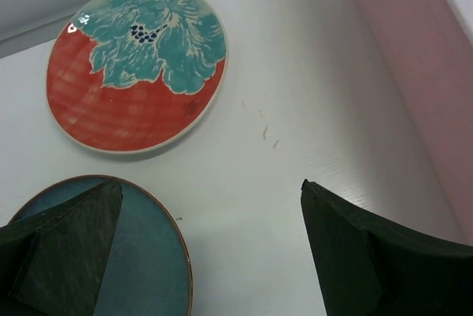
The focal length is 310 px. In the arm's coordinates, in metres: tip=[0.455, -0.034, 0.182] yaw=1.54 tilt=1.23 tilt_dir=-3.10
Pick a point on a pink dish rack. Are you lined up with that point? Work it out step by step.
Pink dish rack: pixel (416, 3)
Spot straight below the gripper: (248, 226)
Offset right in the image ≈ 0.134 m
Offset up in the image ≈ 0.132 m
Image right, in the arm's axes = (cos(yaw), sin(yaw)) = (cos(1.54), sin(1.54)) = (0.031, 1.000)
Image up, in the arm's axes = (-sin(yaw), cos(yaw)) = (-1.000, 0.031)
Move = offset right × image right + offset up × image up = 0.134 × (0.031, 1.000) + 0.132 × (-1.000, 0.031) = (-0.128, 0.138) m
New position = tip + move = (0.455, -0.034) + (-0.128, 0.138) = (0.327, 0.104) m
Distance to move = √((-0.128)² + 0.138²) = 0.188 m
Lined up (within 0.02 m)? 0.188 ≥ 0.02, so no
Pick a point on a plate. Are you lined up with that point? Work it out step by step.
Plate: pixel (137, 66)
Spot straight below the gripper: (248, 226)
Offset right in the image ≈ -0.122 m
Offset up in the image ≈ 0.182 m
Image right, in the arm's axes = (cos(yaw), sin(yaw)) = (cos(1.54), sin(1.54)) = (0.031, 1.000)
Image up, in the arm's axes = (-sin(yaw), cos(yaw)) = (-1.000, 0.031)
Move = offset right × image right + offset up × image up = -0.122 × (0.031, 1.000) + 0.182 × (-1.000, 0.031) = (-0.186, -0.116) m
New position = tip + move = (0.455, -0.034) + (-0.186, -0.116) = (0.269, -0.150) m
Distance to move = √((-0.186)² + (-0.116)²) = 0.219 m
Lined up (within 0.02 m)? 0.219 ≥ 0.02, so no
